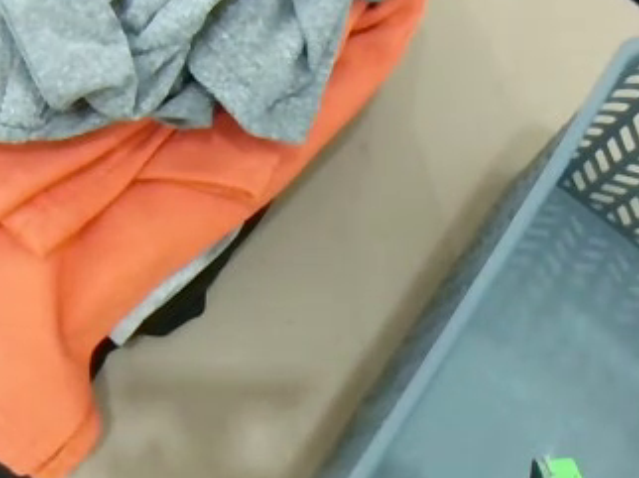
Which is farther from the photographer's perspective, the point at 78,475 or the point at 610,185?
the point at 610,185

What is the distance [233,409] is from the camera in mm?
324

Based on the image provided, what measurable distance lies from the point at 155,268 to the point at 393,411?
111 millimetres

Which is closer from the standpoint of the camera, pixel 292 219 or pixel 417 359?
pixel 417 359

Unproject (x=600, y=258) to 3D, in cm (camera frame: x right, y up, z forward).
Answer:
(15.0, -0.9, 36.9)

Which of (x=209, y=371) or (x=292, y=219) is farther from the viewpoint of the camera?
(x=292, y=219)

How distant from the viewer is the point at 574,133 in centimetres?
24.5

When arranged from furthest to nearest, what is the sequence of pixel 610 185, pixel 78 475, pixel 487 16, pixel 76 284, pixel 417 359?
pixel 487 16 → pixel 610 185 → pixel 78 475 → pixel 76 284 → pixel 417 359

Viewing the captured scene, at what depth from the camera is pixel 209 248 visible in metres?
0.293

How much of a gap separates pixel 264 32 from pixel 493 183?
0.181 meters

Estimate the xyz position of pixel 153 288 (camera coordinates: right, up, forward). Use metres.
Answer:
(-0.065, -0.018, 0.277)

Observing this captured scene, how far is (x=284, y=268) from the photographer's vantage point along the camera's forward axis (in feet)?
1.135

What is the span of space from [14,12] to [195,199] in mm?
97

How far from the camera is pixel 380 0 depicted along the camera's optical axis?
0.898 feet

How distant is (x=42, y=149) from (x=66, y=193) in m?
0.019

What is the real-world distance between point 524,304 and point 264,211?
5.44 inches

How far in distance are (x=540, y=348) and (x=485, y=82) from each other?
15.1 centimetres

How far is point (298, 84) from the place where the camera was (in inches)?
9.55

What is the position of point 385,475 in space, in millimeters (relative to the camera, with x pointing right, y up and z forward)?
(30, -109, 322)

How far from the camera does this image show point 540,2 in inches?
16.39

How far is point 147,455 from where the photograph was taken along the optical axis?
313mm

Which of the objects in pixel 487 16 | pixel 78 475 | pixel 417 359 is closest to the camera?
pixel 417 359

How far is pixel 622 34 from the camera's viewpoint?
0.422 meters
